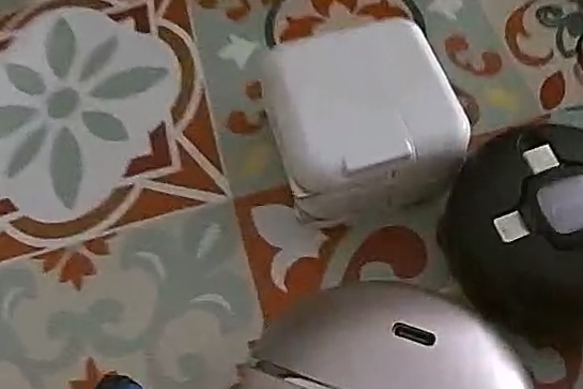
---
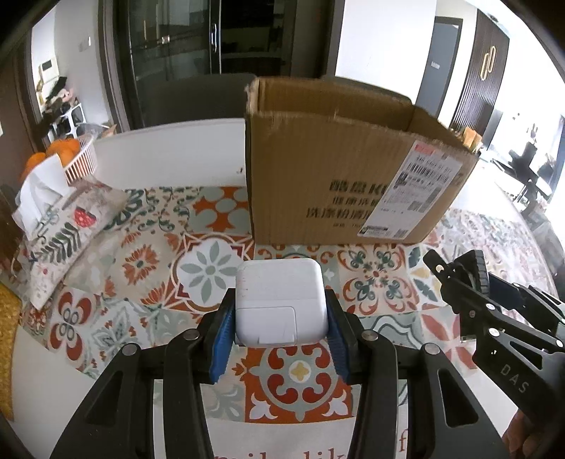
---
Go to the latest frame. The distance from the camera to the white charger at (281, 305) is 9.6 cm.
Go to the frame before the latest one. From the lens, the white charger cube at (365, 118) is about 15.5 cm away.
